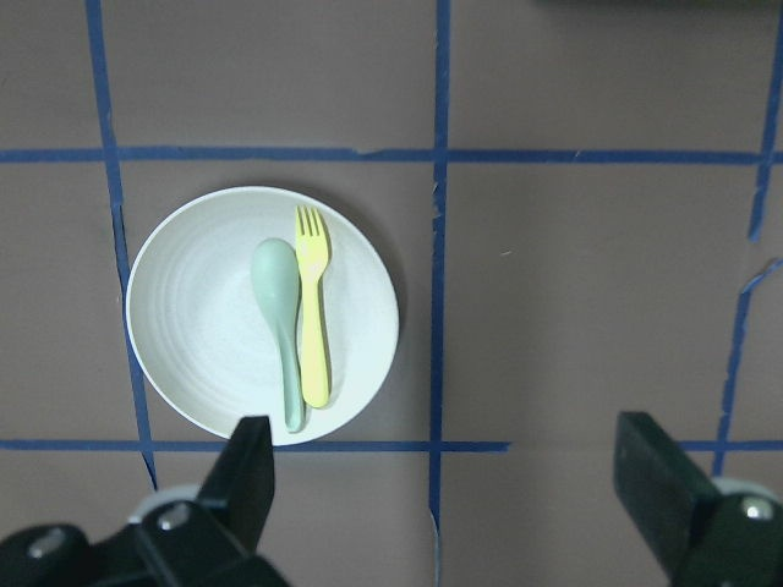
**Judged from the camera's view, is the sentence 'the fork @ [311, 231] is not on the gripper's left' true or false?**
False.

**Would moving the gripper left in the camera's view bring it closer to the fork @ [311, 231]?**
Yes.

**If every pixel's x were replaced by width minus x, which side would the plate @ [202, 343] land on, right or left?**
Right.

